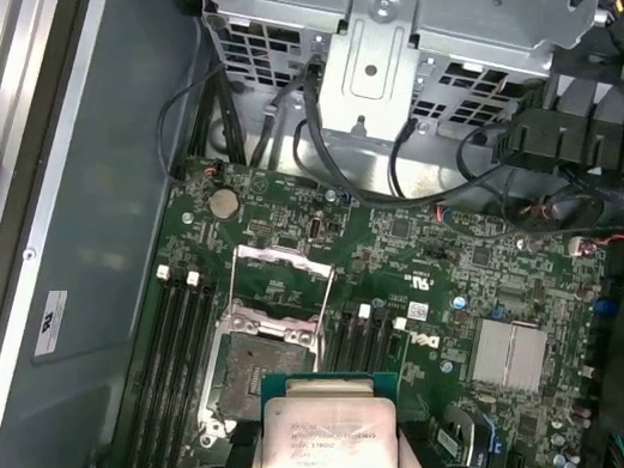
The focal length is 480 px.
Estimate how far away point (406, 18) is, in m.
0.254
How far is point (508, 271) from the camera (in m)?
0.325
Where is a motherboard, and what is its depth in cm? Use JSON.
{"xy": [278, 275], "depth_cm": 32.7}
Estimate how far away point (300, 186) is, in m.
0.332
